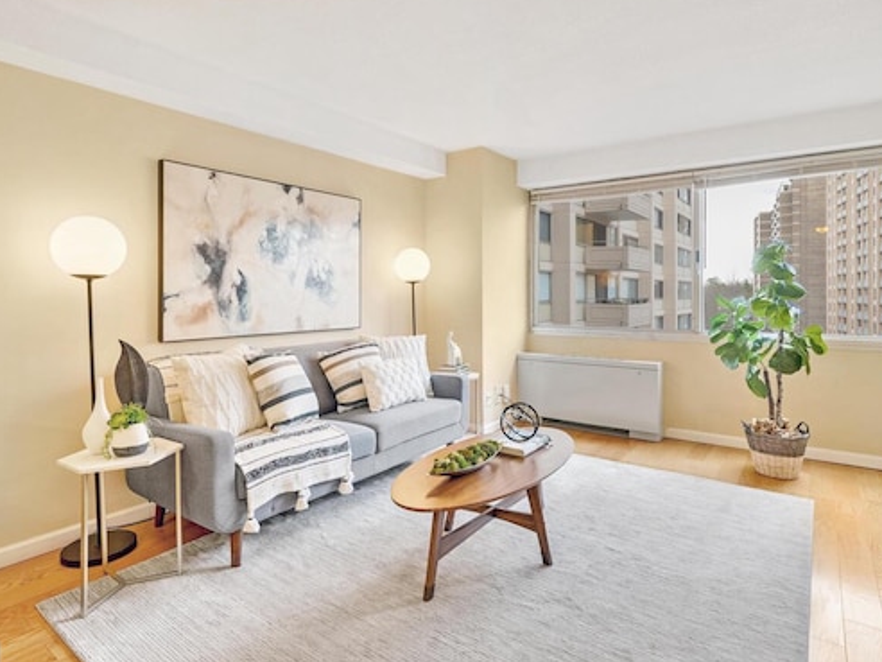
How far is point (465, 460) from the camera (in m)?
2.385
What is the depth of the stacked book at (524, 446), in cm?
267.0
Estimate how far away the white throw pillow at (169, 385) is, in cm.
274.8
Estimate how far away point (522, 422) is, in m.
2.855
